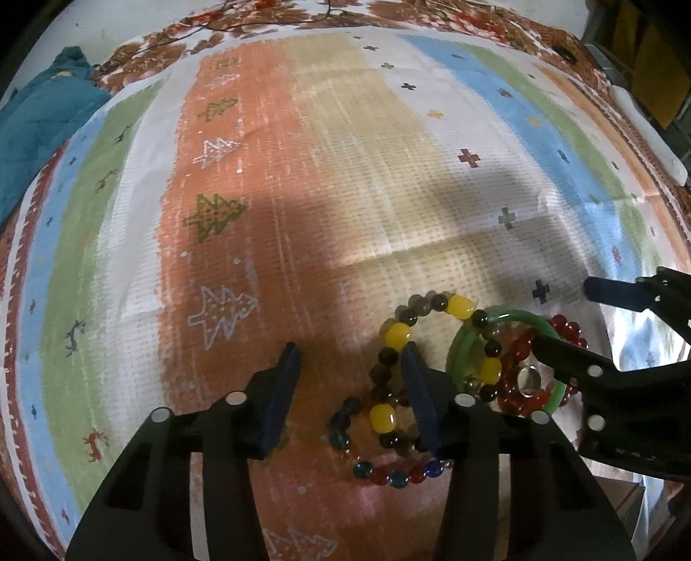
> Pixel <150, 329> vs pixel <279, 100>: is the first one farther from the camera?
no
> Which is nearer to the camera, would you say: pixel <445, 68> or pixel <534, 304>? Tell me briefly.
Pixel <534, 304>, I think.
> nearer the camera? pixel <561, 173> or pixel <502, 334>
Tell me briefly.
Pixel <502, 334>, by the look of it.
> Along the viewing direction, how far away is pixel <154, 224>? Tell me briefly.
14.6 cm or so.
